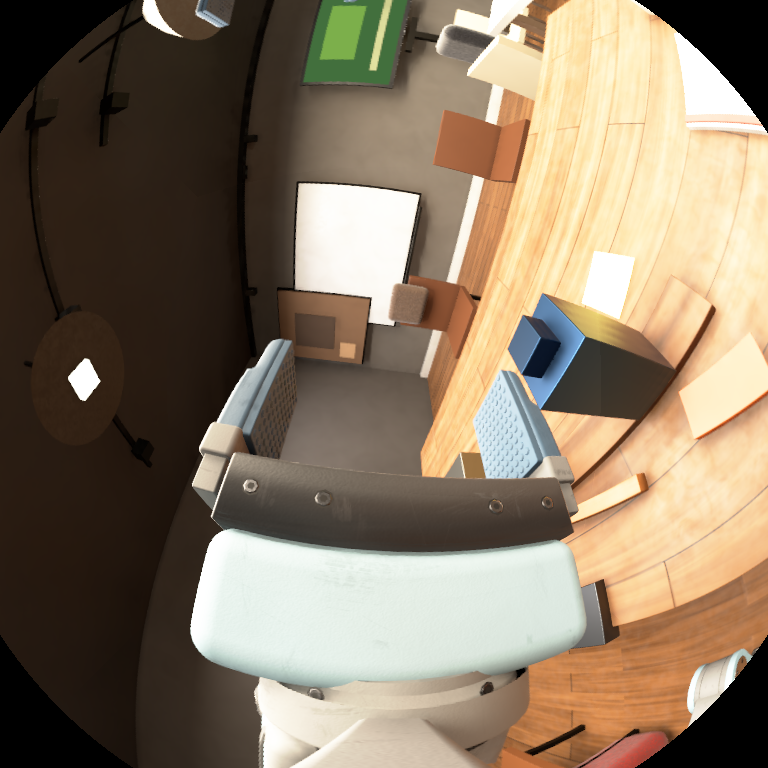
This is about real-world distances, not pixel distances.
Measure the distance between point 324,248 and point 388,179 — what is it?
1.28 meters

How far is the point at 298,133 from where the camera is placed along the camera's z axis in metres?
2.41

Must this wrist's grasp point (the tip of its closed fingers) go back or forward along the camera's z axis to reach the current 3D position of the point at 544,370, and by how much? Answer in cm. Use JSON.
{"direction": "forward", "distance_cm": 13.5}

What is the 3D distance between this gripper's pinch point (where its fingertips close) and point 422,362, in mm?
4832

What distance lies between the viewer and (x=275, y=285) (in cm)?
392.2

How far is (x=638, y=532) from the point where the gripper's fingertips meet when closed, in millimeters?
466

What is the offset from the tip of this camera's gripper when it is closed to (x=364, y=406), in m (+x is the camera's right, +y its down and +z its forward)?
(-0.307, 0.348, 4.138)

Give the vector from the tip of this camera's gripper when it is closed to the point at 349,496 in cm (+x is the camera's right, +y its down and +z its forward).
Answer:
(-1.3, 2.5, -7.1)

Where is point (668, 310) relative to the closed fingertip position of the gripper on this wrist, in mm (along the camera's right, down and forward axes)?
(408, -107, 106)

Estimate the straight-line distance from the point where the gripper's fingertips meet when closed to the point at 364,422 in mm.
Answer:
3951

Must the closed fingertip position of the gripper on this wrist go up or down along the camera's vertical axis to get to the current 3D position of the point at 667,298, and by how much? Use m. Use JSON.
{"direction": "up", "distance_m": 0.126}

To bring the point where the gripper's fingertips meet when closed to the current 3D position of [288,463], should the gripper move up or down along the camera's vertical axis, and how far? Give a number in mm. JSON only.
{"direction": "down", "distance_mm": 19}

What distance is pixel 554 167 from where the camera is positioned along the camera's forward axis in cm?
49.5

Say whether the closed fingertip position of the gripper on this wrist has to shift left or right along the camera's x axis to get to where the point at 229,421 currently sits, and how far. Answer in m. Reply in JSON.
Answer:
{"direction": "left", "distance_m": 0.053}

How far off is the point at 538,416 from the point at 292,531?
0.322 feet

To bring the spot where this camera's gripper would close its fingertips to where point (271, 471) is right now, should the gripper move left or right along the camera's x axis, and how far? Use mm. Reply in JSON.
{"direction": "left", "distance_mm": 32}

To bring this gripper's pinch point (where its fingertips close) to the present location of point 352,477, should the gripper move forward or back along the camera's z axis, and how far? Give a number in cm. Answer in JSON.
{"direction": "back", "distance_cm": 6.7}

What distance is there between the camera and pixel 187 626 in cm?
151.0

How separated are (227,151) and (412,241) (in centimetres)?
279.2

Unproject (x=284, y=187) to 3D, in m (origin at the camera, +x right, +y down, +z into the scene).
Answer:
(-1.348, -2.663, 2.919)
